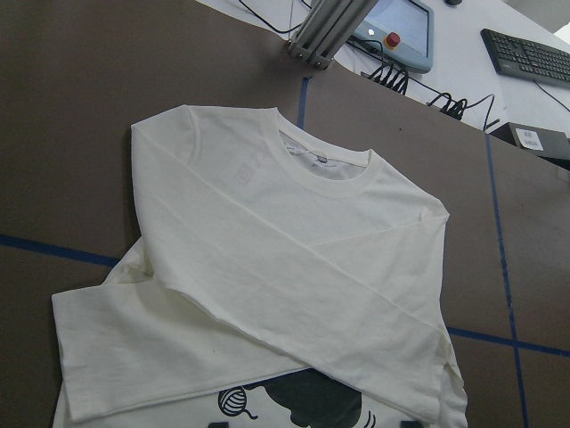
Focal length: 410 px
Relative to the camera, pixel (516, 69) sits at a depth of 1101 millimeters.
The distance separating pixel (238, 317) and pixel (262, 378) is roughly 70 millimeters.
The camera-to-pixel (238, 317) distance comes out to 460 millimeters.
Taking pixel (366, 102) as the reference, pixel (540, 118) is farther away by 426 millimeters.
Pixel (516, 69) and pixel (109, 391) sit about 1196 millimeters from each other.
